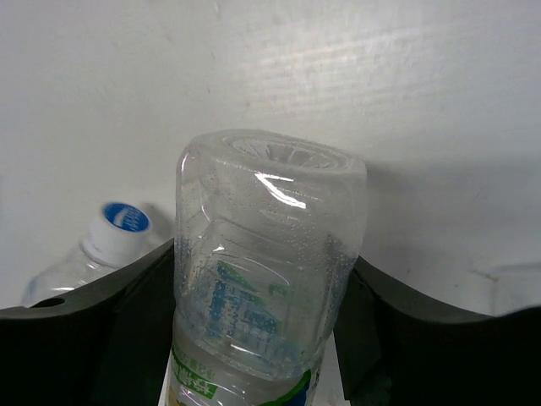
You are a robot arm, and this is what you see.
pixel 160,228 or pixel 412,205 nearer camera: Pixel 412,205.
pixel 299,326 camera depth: 0.118 m.
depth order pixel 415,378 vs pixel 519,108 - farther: Pixel 519,108.
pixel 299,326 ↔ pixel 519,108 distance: 0.132 m.
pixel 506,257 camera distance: 0.157 m.
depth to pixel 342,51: 0.155 m.
